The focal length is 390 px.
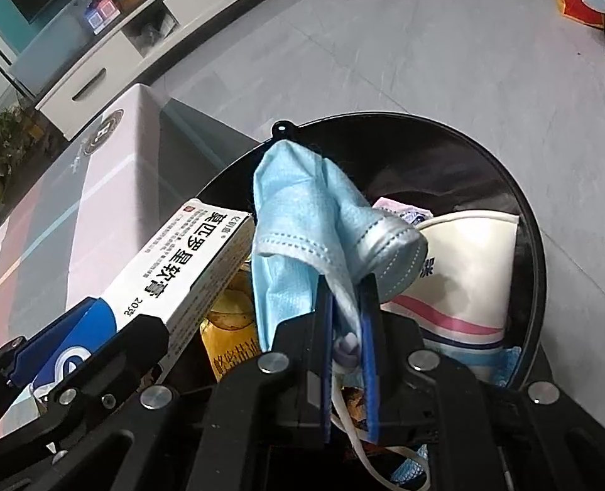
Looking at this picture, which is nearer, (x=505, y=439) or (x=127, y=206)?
(x=505, y=439)

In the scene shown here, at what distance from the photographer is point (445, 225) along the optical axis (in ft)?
0.54

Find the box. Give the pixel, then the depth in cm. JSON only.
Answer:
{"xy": [179, 271], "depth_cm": 16.5}

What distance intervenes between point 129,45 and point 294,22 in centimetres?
83.2

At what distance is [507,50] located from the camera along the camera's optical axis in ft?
2.43

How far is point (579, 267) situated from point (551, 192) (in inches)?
5.75

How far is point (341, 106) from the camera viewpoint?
0.92 m

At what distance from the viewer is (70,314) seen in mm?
150

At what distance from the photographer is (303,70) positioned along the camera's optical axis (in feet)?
3.63

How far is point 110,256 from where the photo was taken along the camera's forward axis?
0.990 feet

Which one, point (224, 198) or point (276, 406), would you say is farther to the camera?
point (224, 198)

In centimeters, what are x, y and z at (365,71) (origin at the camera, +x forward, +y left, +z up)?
(95.2, -16.4, 46.2)

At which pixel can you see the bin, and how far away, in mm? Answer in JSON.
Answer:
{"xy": [531, 233], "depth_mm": 139}

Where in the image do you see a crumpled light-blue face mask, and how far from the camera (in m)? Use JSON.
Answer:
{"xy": [305, 215], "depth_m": 0.106}

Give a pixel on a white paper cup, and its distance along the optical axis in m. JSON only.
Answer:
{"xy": [468, 277], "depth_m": 0.150}

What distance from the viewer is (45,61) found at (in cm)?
147.1

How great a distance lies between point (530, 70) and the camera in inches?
26.87

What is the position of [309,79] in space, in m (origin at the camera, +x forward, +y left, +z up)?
(1.063, -0.013, 0.484)

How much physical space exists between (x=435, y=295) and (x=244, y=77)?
130.0 cm

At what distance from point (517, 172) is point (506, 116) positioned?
148mm

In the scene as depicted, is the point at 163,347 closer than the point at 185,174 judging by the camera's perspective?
Yes
